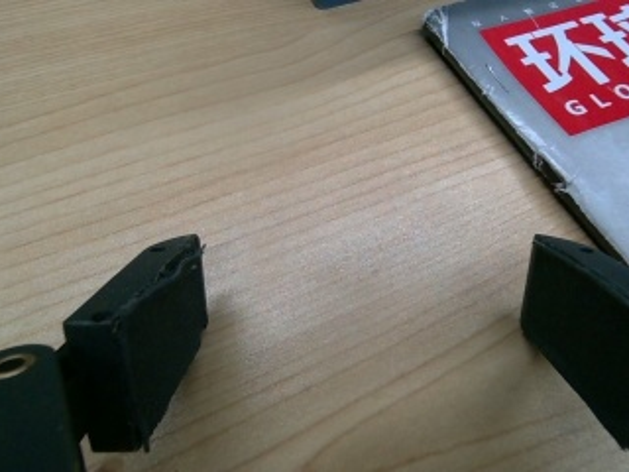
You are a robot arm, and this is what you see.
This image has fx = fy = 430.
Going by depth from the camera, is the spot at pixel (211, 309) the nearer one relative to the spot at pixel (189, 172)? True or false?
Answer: true
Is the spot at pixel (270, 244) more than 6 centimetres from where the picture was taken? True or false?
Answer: true
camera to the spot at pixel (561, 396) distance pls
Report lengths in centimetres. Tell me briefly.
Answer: Somewhere near 9 centimetres.
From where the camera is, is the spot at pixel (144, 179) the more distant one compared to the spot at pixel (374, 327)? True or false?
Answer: true
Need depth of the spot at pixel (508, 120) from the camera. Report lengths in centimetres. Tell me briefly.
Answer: The depth is 13 centimetres.
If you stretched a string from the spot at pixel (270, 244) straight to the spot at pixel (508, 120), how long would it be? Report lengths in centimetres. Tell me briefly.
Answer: ~8 centimetres
